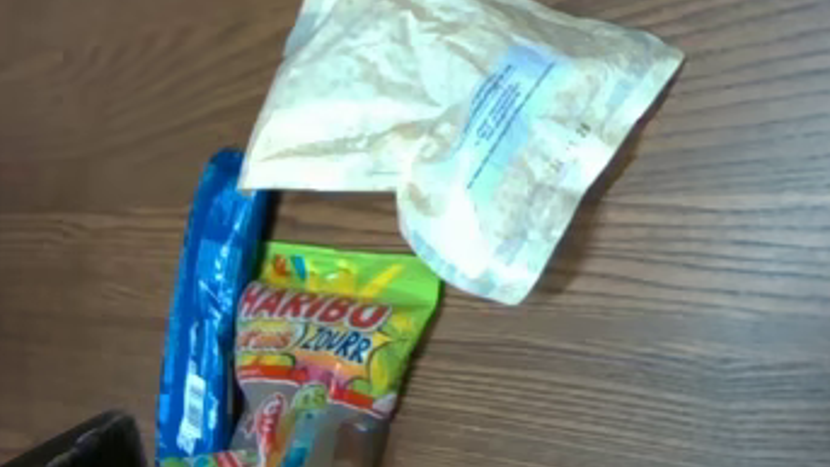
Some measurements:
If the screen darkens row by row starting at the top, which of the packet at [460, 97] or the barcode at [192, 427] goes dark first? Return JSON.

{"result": "the packet"}

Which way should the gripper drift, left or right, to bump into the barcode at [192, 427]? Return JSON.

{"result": "left"}

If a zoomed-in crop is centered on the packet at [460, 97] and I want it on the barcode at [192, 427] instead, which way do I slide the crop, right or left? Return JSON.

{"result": "left"}

